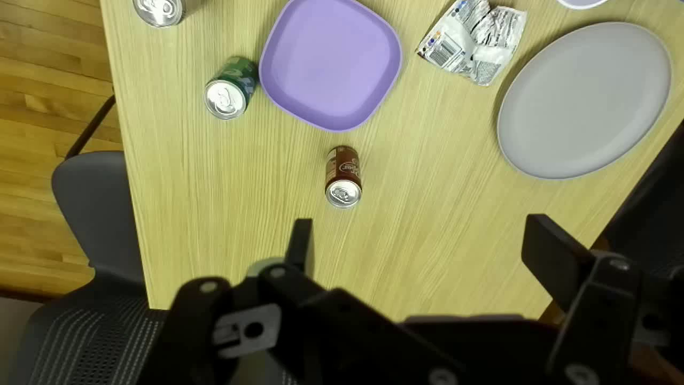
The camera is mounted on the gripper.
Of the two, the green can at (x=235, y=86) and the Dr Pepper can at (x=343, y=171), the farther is the Dr Pepper can.
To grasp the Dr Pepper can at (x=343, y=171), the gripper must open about 2.1 inches.
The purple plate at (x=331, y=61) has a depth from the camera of 22.6 inches.
